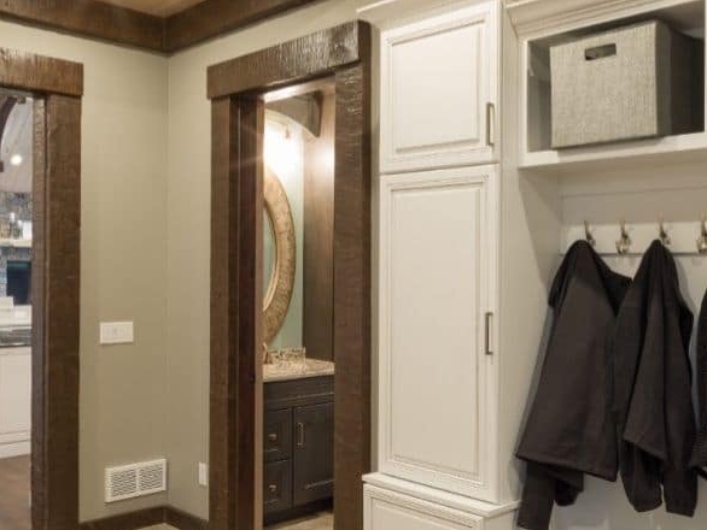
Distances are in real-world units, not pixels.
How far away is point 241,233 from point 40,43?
134cm

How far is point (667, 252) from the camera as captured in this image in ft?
7.79

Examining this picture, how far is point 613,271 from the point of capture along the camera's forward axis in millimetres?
2517

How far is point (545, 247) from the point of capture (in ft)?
8.49

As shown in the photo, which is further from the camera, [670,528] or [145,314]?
[145,314]

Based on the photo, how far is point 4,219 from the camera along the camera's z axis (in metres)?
13.7

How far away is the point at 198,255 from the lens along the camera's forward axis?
415cm

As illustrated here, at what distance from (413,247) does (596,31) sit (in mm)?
841

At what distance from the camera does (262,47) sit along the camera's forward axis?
3783 millimetres

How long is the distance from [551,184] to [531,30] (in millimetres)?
488

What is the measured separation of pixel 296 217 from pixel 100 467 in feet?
6.64

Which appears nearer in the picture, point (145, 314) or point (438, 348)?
point (438, 348)

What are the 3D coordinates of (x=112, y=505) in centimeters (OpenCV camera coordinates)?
(-125, 124, 410)

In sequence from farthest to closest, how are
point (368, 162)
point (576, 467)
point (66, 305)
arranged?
point (66, 305), point (368, 162), point (576, 467)

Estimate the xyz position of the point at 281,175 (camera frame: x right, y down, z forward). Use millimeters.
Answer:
(-471, -579, 5207)

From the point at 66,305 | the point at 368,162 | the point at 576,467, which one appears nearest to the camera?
the point at 576,467

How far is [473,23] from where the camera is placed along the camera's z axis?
8.13 ft

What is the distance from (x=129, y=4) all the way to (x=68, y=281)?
4.73ft

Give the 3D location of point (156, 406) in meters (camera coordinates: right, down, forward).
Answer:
(-1.06, 0.76, 4.28)

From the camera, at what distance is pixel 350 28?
3.32 meters

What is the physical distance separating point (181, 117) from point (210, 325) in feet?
3.73

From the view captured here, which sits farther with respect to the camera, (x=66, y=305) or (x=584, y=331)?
(x=66, y=305)

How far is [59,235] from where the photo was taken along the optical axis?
3.84 metres
